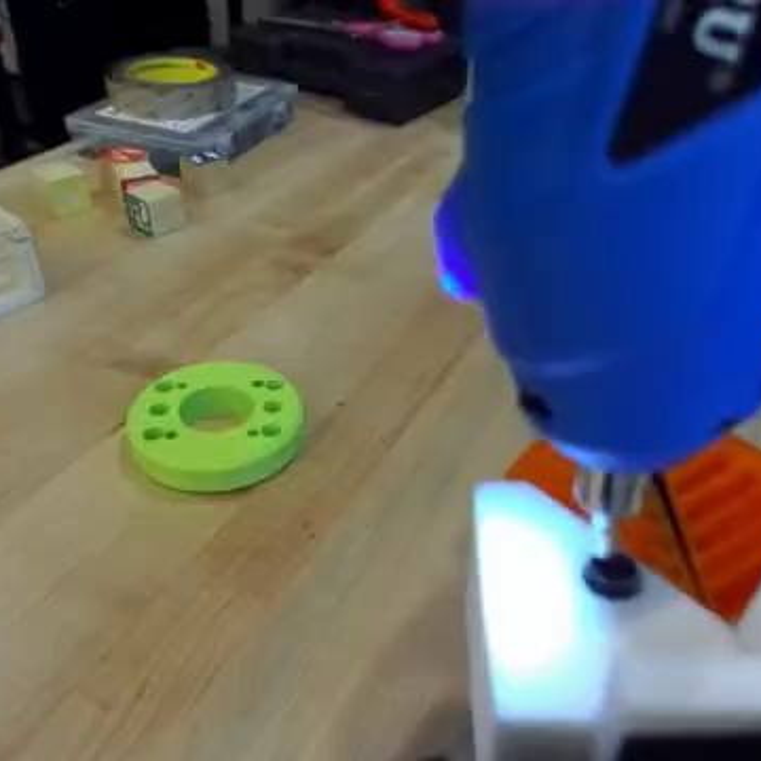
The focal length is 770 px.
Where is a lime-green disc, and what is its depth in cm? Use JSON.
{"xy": [218, 415], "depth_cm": 41.9}
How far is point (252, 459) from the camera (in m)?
0.375
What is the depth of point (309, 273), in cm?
55.4
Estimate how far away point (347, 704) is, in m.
0.298
